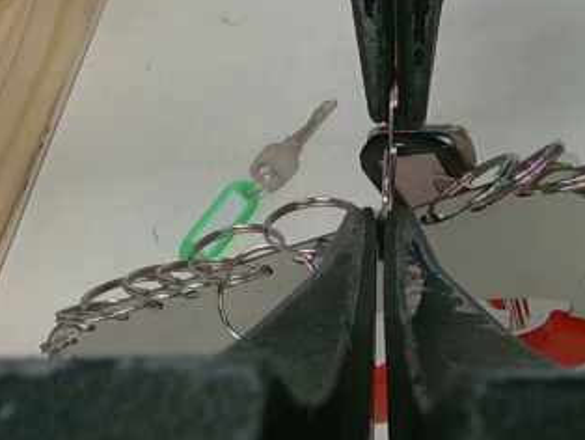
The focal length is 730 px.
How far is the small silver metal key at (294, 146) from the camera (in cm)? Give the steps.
True size ≈ 5.2 cm
Edge pixels: (258, 183), (337, 104)
Size in the image = √((337 - 258)² + (183 - 104)²) = 112 px
Distance from the camera = focal length · true size / size in the image = 730 · 5.2 / 112 = 33.9 cm
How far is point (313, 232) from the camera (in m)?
0.309
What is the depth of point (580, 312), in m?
0.156
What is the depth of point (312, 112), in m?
0.351
